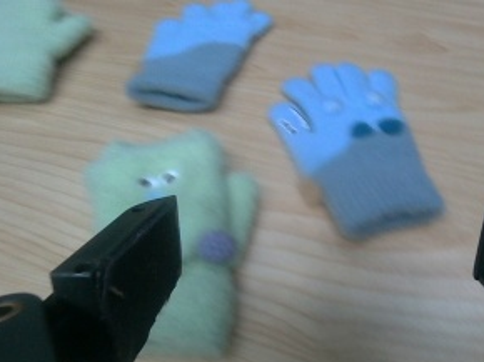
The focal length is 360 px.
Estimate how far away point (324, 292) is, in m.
0.165
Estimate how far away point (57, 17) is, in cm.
26.6
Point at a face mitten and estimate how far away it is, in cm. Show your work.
Position in the image: (342, 129)
Endpoints: (299, 171), (409, 128)
Span in the image = sqrt((409 - 299)^2 + (171 - 128)^2) = 118 px
True span ≈ 6.9 cm
Depth = focal length * true span / span in the image = 360 * 6.9 / 118 = 21.1 cm
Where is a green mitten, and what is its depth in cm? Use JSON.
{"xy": [137, 172], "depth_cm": 17.4}
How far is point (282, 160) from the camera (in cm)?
20.9
